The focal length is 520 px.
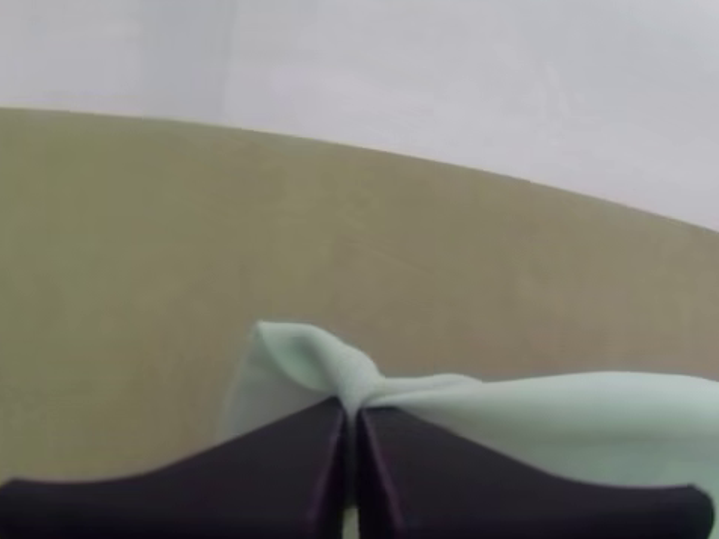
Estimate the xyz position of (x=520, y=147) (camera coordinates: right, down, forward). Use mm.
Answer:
(144, -109, 442)

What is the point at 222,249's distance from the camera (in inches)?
8.90

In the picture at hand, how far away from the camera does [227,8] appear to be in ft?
1.10

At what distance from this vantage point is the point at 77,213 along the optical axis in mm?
213

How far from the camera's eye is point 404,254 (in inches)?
9.94

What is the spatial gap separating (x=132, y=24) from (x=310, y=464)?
0.38m

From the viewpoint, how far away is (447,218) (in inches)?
10.71

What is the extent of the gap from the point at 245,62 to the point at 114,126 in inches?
6.38

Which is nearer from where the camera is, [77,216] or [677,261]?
[77,216]

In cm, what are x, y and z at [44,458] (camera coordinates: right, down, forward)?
(-11.8, 7.1, 16.1)

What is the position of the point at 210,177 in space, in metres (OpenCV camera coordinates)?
(-0.072, -0.045, 0.243)

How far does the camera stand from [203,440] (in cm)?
18.4

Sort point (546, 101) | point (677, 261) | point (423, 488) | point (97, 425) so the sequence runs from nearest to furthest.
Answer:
point (423, 488), point (97, 425), point (677, 261), point (546, 101)

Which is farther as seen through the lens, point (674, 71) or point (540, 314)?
point (674, 71)

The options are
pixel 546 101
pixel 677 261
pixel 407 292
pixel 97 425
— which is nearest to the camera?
pixel 97 425

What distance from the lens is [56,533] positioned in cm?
3.7

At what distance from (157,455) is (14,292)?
0.308ft

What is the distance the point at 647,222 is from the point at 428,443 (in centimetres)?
32.6

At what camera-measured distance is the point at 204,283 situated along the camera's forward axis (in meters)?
0.21

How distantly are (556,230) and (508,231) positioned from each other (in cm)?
3.7

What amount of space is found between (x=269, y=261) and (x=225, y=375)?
0.06m

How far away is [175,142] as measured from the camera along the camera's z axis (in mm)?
247

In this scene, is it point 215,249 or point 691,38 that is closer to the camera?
point 215,249
